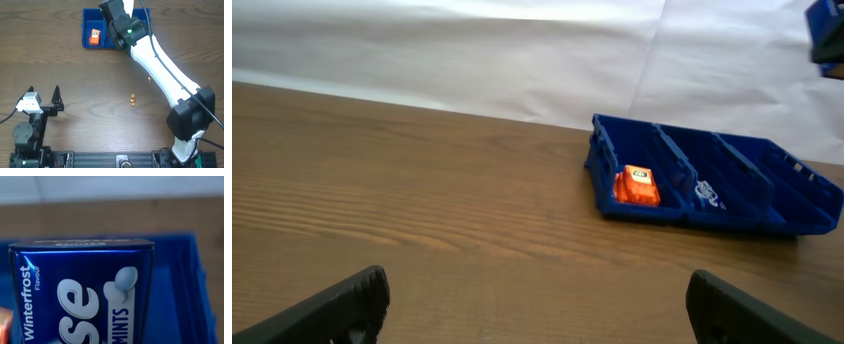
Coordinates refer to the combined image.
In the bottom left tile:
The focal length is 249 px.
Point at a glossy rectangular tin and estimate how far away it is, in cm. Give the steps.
Position in the image: (80, 304)
Edge pixels: (23, 332), (143, 332)
Span in the image = 143 − 23 = 120 px
Physical span ≈ 3.2 cm
Distance = focal length × physical span / span in the image = 249 × 3.2 / 120 = 6.6 cm
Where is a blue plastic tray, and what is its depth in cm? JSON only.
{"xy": [194, 319], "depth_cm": 27.8}
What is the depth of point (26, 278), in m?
0.06
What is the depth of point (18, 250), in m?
0.06
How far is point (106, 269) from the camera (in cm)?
6.1
